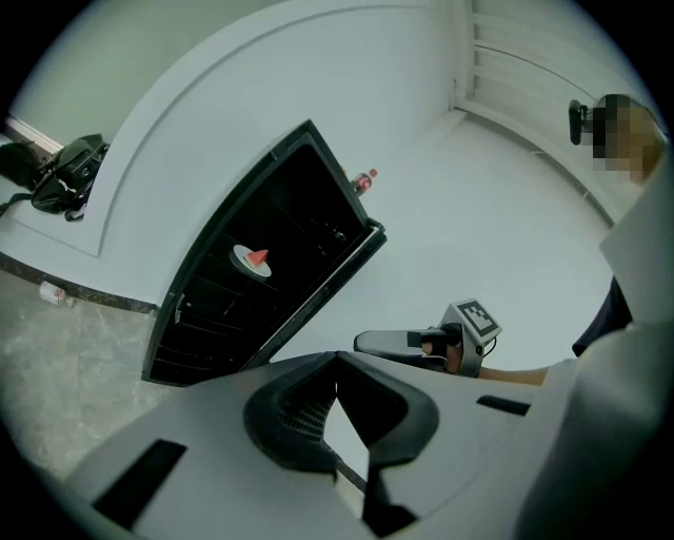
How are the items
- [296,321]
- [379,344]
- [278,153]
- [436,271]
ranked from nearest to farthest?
1. [379,344]
2. [278,153]
3. [296,321]
4. [436,271]

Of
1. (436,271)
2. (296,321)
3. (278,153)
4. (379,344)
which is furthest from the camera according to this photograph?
(436,271)

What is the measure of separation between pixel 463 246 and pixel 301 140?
90.6 centimetres

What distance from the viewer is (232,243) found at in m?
0.58

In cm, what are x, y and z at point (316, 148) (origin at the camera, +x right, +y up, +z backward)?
(-4.6, 27.9, -30.7)

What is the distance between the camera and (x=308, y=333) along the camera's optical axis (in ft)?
3.06

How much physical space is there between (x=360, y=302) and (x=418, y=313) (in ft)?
1.04

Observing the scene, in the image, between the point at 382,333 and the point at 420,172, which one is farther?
the point at 420,172

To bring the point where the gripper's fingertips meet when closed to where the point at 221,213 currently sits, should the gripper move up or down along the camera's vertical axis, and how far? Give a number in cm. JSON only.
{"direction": "up", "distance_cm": 17.5}

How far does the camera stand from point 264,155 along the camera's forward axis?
0.27m

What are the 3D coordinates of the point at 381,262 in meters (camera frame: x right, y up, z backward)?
(0.254, 0.051, -0.875)

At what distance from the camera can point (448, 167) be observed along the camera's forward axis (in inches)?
32.77

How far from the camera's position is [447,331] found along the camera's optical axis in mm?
171

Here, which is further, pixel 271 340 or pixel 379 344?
pixel 271 340

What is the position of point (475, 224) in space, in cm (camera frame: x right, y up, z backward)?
(79.5, 27.0, -72.2)

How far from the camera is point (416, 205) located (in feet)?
2.83

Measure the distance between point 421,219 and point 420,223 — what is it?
0.88 inches

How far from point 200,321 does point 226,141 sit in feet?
2.40

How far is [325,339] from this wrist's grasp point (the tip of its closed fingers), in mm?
860

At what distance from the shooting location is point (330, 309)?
919 millimetres

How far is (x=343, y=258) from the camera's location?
0.54m

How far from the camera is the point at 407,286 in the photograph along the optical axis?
2.657 ft

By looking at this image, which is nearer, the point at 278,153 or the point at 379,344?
the point at 379,344

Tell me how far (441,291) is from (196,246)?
99.1 cm

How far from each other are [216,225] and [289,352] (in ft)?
3.01

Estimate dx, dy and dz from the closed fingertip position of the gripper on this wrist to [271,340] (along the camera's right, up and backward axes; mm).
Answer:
(-253, -205, -434)

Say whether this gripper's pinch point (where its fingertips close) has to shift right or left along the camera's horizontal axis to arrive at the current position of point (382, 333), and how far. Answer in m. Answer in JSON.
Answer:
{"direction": "right", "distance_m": 0.050}
